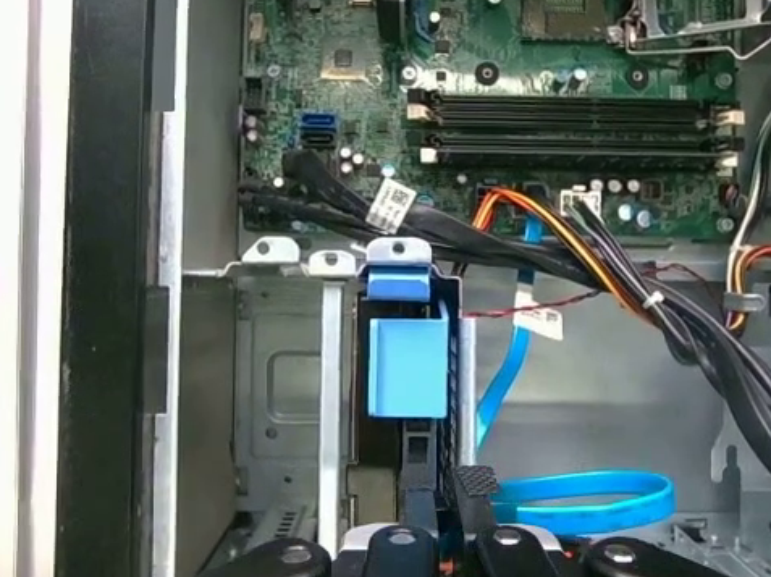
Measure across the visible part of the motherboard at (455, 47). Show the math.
Physical size ≈ 23.1 cm
Edges: (246, 47), (728, 47)
Size in pixels = 728 − 246 = 482 px
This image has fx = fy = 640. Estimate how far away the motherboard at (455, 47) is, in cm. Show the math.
Distance from the camera = focal length × physical size ÷ size in pixels = 640 × 23.1 ÷ 482 = 30.7 cm
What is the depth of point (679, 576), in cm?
10.1
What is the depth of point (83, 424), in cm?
15.3
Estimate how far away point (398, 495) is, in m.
0.172
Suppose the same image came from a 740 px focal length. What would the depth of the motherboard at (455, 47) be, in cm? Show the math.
Distance from the camera = focal length × physical size ÷ size in pixels = 740 × 23.1 ÷ 482 = 35.5 cm
